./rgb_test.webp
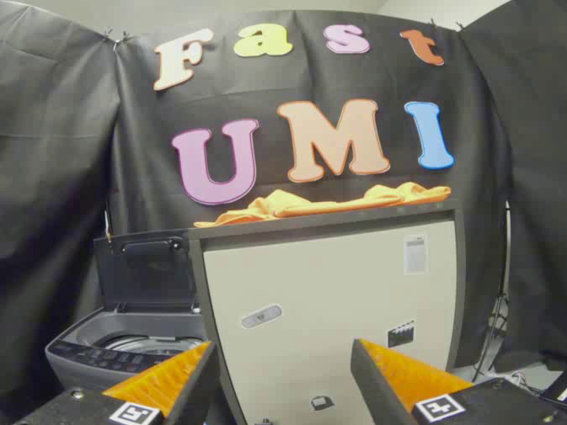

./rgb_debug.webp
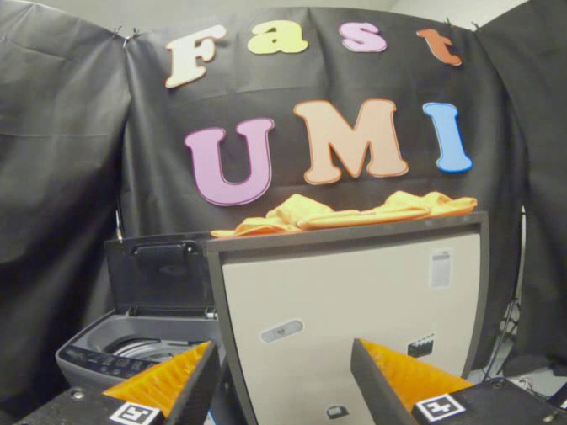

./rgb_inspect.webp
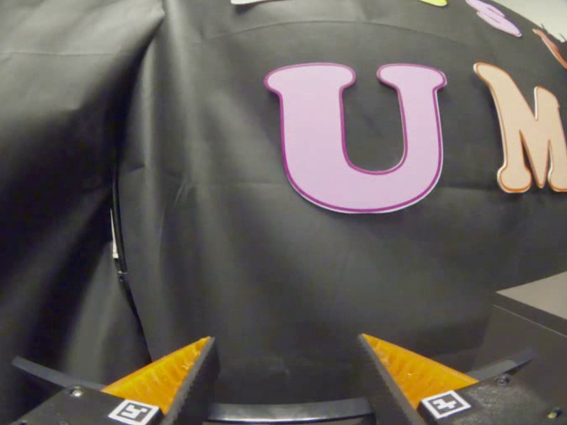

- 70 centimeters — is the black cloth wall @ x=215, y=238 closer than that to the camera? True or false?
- True
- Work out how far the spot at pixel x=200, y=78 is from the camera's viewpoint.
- Approximately 39.3 centimeters
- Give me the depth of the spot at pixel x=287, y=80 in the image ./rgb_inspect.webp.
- Approximately 38.4 centimeters
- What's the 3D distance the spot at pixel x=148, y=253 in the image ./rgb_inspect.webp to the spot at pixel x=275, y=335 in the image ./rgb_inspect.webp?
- Approximately 23.4 centimeters
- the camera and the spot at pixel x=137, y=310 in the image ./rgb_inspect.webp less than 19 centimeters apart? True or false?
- False
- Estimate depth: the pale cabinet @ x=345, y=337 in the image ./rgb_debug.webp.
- Approximately 35.0 centimeters
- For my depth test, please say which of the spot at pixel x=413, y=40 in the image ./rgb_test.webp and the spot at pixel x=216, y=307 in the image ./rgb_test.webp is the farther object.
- The spot at pixel x=413, y=40 in the image ./rgb_test.webp
